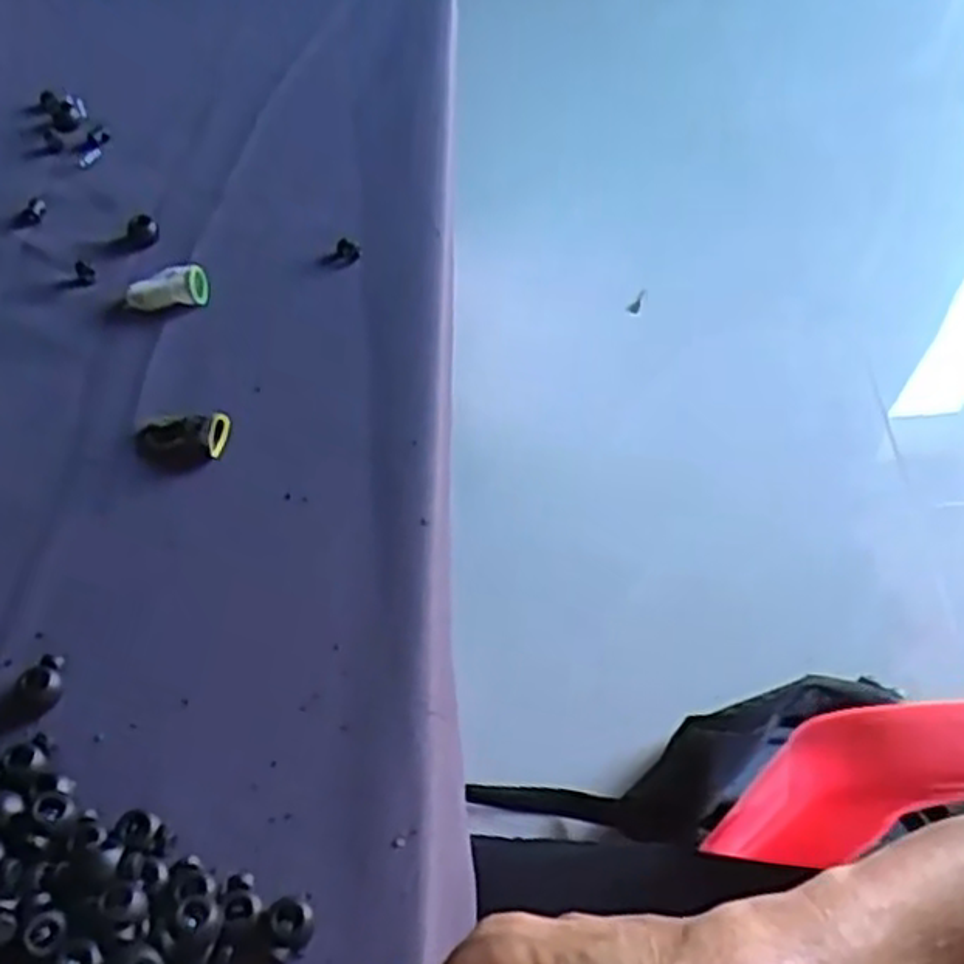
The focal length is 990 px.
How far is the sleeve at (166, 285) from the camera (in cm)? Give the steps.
Edges: (124, 294), (209, 285)
Actual span ≈ 4.0 cm
Span in the image = √((209 − 124)² + (294 − 285)²) = 85 px
Distance = focal length × actual span / span in the image = 990 × 4.0 / 85 = 46.6 cm
